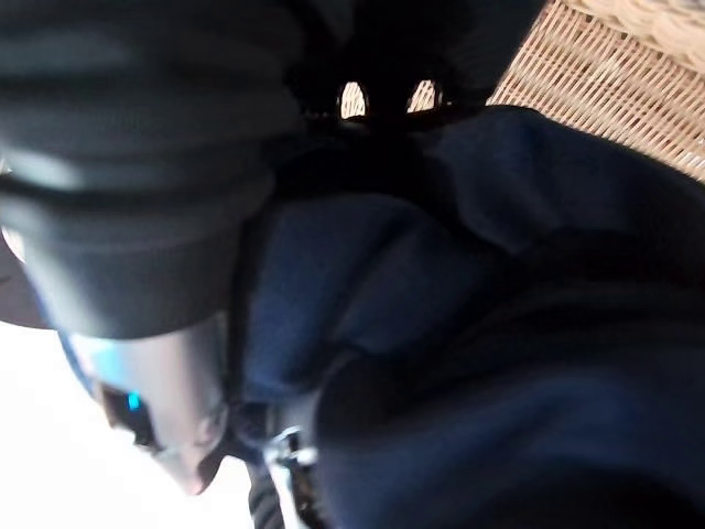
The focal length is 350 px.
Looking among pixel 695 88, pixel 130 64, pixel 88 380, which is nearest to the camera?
pixel 130 64

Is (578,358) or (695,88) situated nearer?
(578,358)

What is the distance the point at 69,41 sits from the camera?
41mm

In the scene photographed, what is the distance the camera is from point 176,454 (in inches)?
3.16

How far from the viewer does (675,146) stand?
26.6 centimetres

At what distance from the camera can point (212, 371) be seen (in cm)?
7.4

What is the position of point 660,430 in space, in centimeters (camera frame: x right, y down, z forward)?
(5.3, 2.4, 5.7)

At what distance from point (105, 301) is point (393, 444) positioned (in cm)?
5.8

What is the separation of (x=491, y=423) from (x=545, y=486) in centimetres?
1.5

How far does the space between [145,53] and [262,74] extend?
1.6cm

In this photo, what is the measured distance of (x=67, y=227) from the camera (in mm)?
53

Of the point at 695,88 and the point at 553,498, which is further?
the point at 695,88

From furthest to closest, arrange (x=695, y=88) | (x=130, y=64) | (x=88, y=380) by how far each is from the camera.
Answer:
(x=695, y=88) → (x=88, y=380) → (x=130, y=64)

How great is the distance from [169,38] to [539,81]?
1.087 feet

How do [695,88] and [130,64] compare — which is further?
[695,88]

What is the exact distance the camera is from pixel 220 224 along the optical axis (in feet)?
0.199

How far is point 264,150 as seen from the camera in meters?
0.062

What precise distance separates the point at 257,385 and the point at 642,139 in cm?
35.0

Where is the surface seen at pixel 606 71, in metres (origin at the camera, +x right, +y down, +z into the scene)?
(0.203, -0.156, 0.261)

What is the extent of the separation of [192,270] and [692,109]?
1.181 ft

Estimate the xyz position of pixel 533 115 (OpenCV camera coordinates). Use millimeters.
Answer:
(44, -37, 78)

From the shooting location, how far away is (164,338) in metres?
0.067

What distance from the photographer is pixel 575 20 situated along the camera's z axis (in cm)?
25.3
